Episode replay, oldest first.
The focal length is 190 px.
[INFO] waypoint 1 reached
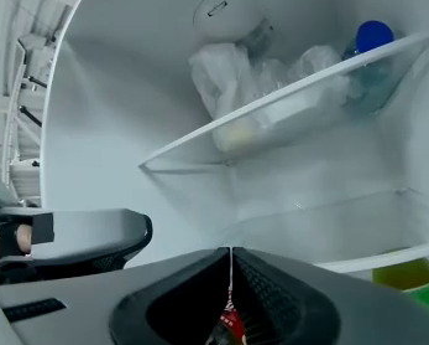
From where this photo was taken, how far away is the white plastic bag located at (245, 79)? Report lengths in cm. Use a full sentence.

The white plastic bag located at (245, 79) is at a depth of 30.0 cm.

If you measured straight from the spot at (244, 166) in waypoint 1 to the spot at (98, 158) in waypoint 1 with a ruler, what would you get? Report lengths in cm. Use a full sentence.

The Euclidean distance from the spot at (244, 166) in waypoint 1 to the spot at (98, 158) in waypoint 1 measures 35.6 cm.

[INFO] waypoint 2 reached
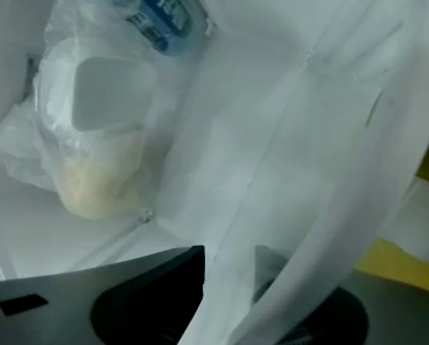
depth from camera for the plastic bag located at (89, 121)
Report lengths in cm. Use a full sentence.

In camera coordinates, the plastic bag located at (89, 121) has a depth of 15.9 cm.

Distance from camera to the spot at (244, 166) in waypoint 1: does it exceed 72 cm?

no

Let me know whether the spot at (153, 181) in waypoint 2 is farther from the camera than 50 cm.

no

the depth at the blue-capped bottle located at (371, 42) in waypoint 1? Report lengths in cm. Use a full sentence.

The camera is separated from the blue-capped bottle located at (371, 42) in waypoint 1 by 13.4 cm.

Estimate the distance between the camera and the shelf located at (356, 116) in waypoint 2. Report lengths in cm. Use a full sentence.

The camera is separated from the shelf located at (356, 116) in waypoint 2 by 23.2 cm.

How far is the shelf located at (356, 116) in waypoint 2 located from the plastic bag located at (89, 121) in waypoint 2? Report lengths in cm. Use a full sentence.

A straight line from the shelf located at (356, 116) in waypoint 2 to the plastic bag located at (89, 121) in waypoint 2 would be 34.9 cm long.

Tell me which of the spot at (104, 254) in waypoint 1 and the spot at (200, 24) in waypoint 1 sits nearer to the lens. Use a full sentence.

Of the two, the spot at (104, 254) in waypoint 1 and the spot at (200, 24) in waypoint 1, the one nearest the camera is the spot at (104, 254) in waypoint 1.

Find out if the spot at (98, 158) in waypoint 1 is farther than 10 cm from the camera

yes

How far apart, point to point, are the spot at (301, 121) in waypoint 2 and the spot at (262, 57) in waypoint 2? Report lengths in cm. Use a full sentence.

In the real scene, the spot at (301, 121) in waypoint 2 and the spot at (262, 57) in waypoint 2 are separated by 12.1 cm, point to point.

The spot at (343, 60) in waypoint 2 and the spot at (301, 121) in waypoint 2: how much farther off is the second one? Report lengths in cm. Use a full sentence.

Relative to the camera, the spot at (301, 121) in waypoint 2 is deeper than the spot at (343, 60) in waypoint 2 by 7.3 cm.

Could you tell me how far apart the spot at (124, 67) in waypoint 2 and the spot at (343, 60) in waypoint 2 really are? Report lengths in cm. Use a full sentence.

A straight line from the spot at (124, 67) in waypoint 2 to the spot at (343, 60) in waypoint 2 would be 27.4 cm long.

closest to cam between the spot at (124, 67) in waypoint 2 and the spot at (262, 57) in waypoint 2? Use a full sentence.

Checking the spot at (124, 67) in waypoint 2 against the spot at (262, 57) in waypoint 2, the one with less depth is the spot at (124, 67) in waypoint 2.

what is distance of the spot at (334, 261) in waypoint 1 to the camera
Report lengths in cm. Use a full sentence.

The depth of the spot at (334, 261) in waypoint 1 is 36.7 cm.

